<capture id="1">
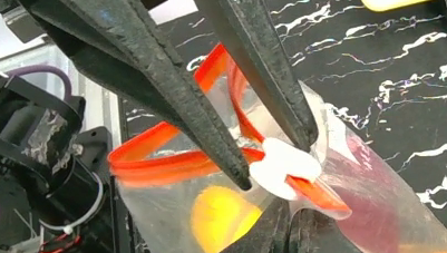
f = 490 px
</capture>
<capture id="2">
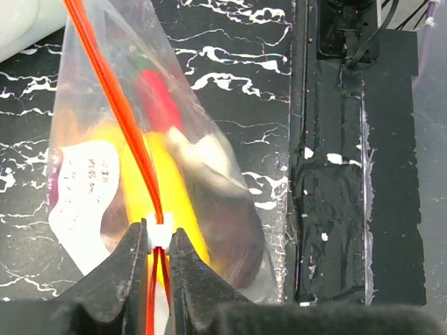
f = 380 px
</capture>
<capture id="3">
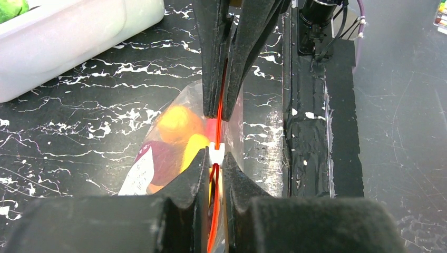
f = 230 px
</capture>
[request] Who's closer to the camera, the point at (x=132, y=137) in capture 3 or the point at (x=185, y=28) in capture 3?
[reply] point at (x=132, y=137) in capture 3
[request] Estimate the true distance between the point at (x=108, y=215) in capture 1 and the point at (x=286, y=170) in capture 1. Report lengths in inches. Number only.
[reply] 15.3
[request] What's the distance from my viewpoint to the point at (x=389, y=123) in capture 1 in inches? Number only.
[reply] 18.0
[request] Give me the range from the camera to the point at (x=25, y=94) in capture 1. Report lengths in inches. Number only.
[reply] 16.3
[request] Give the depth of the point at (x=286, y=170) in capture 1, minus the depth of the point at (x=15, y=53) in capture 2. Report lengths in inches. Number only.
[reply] -13.2
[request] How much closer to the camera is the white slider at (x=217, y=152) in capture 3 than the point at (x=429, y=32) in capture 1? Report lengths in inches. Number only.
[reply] 14.9
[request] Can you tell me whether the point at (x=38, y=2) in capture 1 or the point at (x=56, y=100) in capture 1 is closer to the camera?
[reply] point at (x=38, y=2) in capture 1
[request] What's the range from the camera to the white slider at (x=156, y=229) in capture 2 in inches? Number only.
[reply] 5.3
